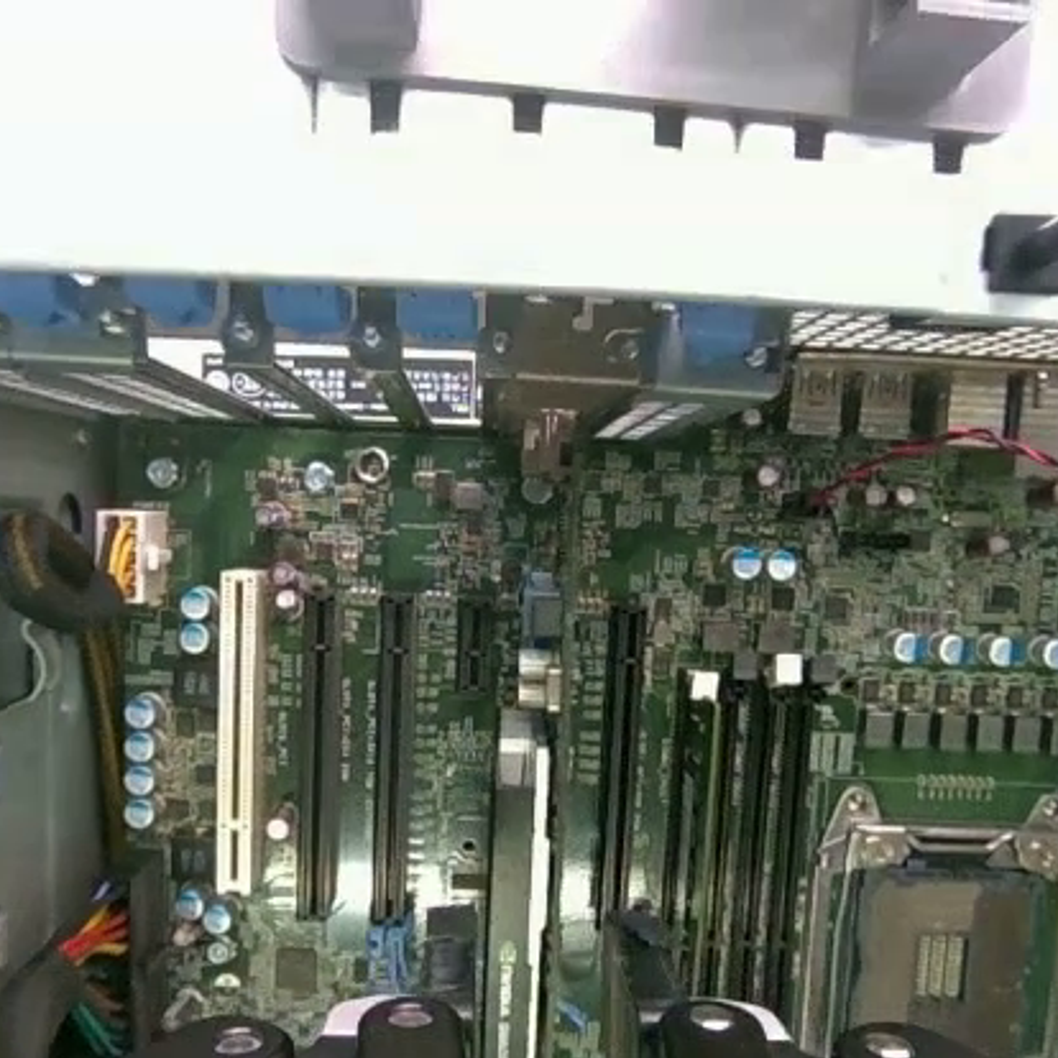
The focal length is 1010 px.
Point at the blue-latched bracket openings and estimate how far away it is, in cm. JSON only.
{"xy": [320, 323], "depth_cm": 15.2}
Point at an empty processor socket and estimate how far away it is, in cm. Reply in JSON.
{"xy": [949, 931], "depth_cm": 28.2}
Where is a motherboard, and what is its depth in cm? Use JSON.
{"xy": [908, 663], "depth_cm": 27.5}
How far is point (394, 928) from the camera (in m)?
0.276
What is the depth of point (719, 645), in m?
0.270
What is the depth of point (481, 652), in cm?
26.8
